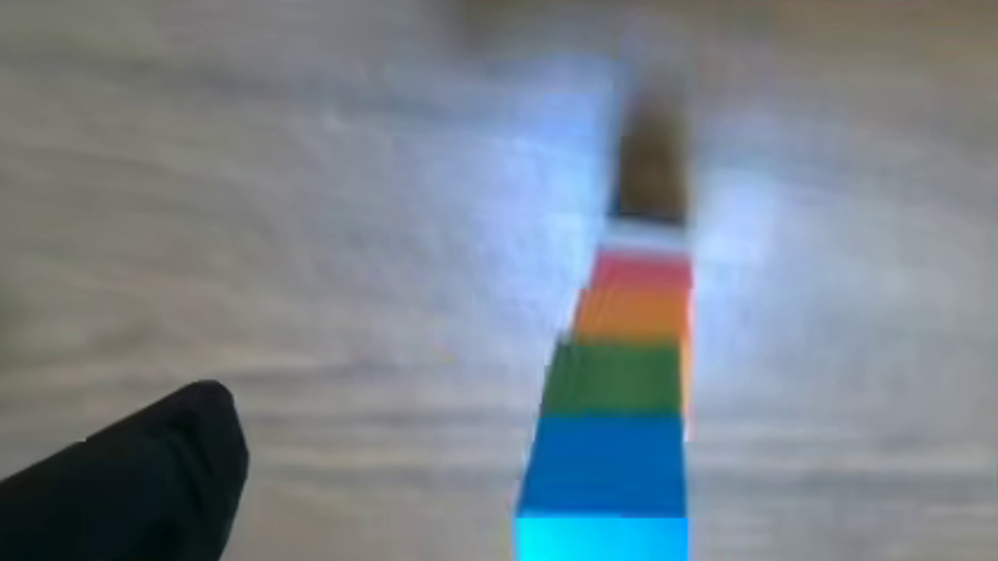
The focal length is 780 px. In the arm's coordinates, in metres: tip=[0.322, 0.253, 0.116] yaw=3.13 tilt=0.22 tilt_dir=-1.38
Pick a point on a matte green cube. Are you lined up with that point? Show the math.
Matte green cube: pixel (607, 378)
Spot straight below the gripper: (645, 171)
Error right in the image ≈ -0.005 m
Error up in the image ≈ -0.016 m
Image right, in the arm's axes = (cos(yaw), sin(yaw)) = (cos(3.13), sin(3.13)) = (-1.000, 0.012)
Image up, in the arm's axes = (-sin(yaw), cos(yaw)) = (-0.012, -1.000)
Move = error right × image right + error up × image up = -0.005 × (-1.000, 0.012) + (-0.016) × (-0.012, -1.000) = (0.005, 0.016) m
Goal = tip + move = (0.322, 0.253) + (0.005, 0.016) = (0.327, 0.269) m
Length of the move = √(0.005² + 0.016²) = 0.017 m
Lined up (within 0.02 m)? 0.017 < 0.02, so yes
